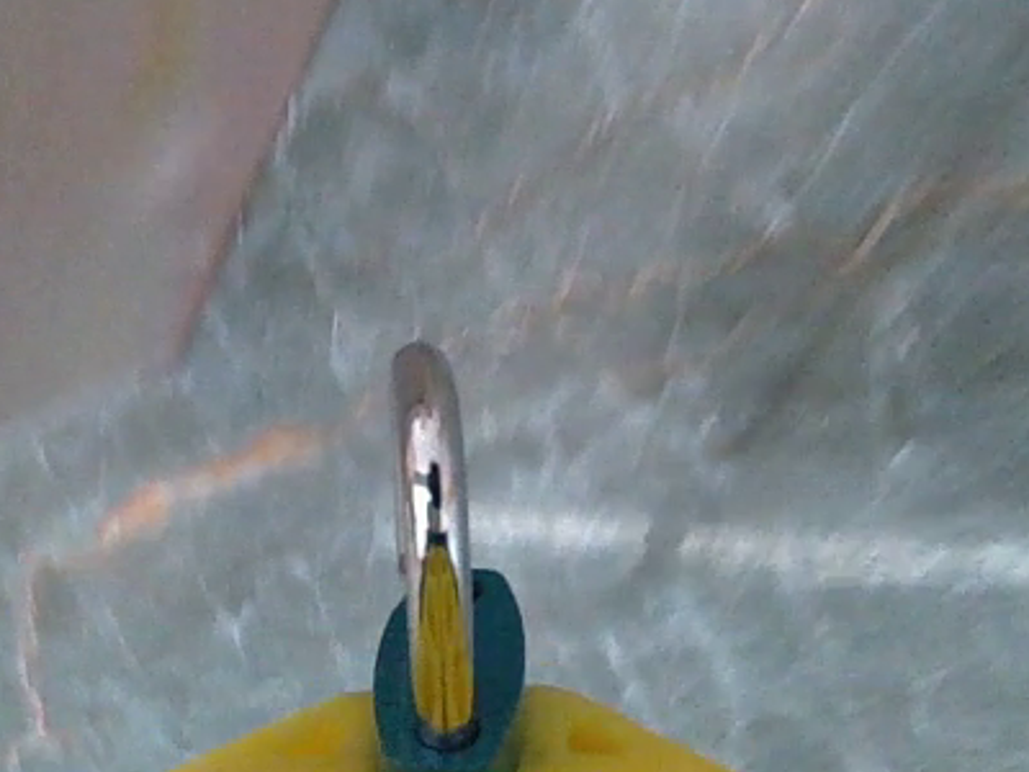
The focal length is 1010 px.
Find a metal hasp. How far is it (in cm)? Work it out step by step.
Position in the image: (448, 675)
Opposite edges: (377, 665), (523, 673)
Size in pixels = sqrt((523 - 377)**2 + (673 - 665)**2) = 146 px
True size ~ 1.1 cm
Distance = focal length * true size / size in pixels = 1010 * 1.1 / 146 = 7.6 cm
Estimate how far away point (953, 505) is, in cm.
11.3
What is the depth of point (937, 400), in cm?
11.0
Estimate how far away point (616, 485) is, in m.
0.130
